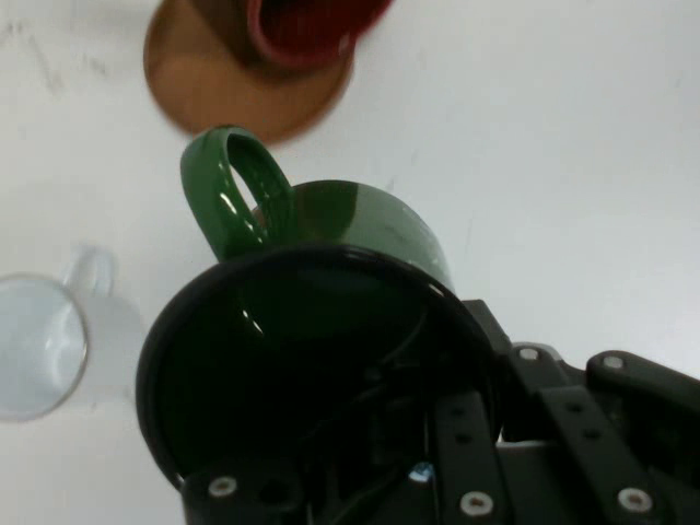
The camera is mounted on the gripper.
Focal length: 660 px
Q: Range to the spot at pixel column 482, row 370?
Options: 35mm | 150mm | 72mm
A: 150mm
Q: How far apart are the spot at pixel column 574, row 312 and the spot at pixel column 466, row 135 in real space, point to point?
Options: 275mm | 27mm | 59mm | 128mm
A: 128mm
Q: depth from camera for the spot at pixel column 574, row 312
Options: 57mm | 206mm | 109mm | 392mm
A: 392mm
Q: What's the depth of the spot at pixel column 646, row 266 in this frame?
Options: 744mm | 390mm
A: 390mm
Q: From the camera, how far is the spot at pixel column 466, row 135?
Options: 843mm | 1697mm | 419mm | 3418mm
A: 419mm
